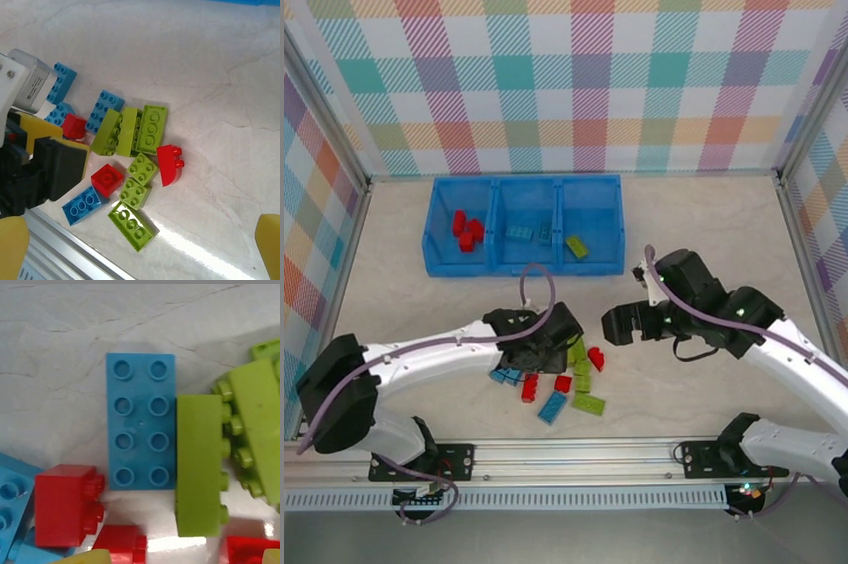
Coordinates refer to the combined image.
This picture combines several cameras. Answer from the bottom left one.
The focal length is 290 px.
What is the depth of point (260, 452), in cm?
12.8
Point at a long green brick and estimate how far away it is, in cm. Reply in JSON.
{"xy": [199, 465], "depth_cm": 12.6}
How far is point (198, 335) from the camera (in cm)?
14.9
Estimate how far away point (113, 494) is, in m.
0.156
